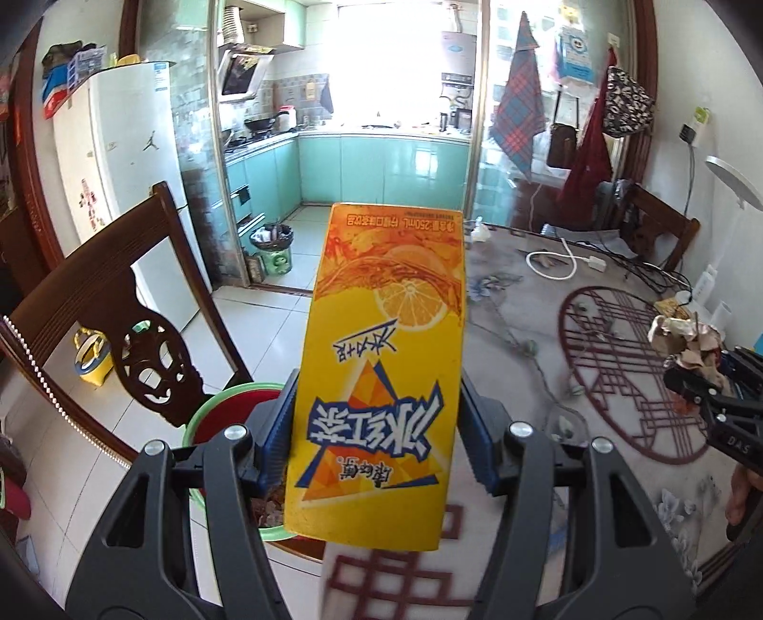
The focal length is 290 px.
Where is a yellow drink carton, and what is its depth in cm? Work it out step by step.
Position in the image: (382, 363)
Endpoints: (300, 366), (459, 385)
Apparent span = √((459 - 300)² + (385 - 366)²) = 160 px
True span ≈ 5.4 cm
Depth = focal length × true span / apparent span = 290 × 5.4 / 160 = 9.8 cm
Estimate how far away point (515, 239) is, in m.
0.661
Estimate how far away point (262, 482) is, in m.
0.061
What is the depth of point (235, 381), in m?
0.635
